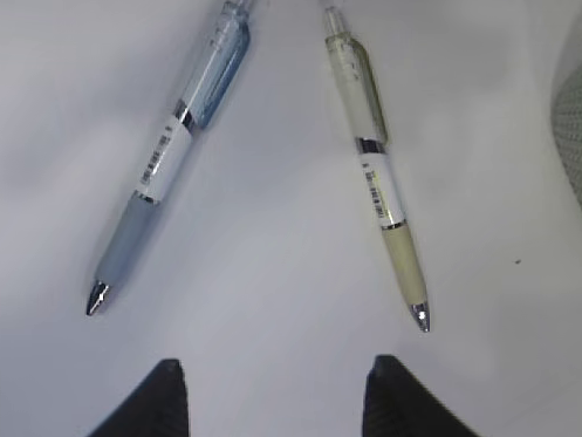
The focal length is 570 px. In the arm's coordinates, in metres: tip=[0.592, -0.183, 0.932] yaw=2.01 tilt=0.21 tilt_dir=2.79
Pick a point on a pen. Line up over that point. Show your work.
Pen: at (224, 49)
Where the gripper would land: (219, 227)
Gap right in the image ≈ 0.003 m
Gap up in the image ≈ 0.073 m
Image right, in the arm's axes = (cos(yaw), sin(yaw)) = (cos(2.01), sin(2.01)) = (-0.425, 0.905)
Image up, in the arm's axes = (-sin(yaw), cos(yaw)) = (-0.905, -0.425)
Move = gap right × image right + gap up × image up = 0.003 × (-0.425, 0.905) + 0.073 × (-0.905, -0.425) = (-0.067, -0.028) m
New position = tip + move = (0.592, -0.183) + (-0.067, -0.028) = (0.525, -0.211) m
Length of the move = √((-0.067)² + (-0.028)²) = 0.073 m
Lined up to begin with (within 0.02 m)? 0.073 ≥ 0.02, so no
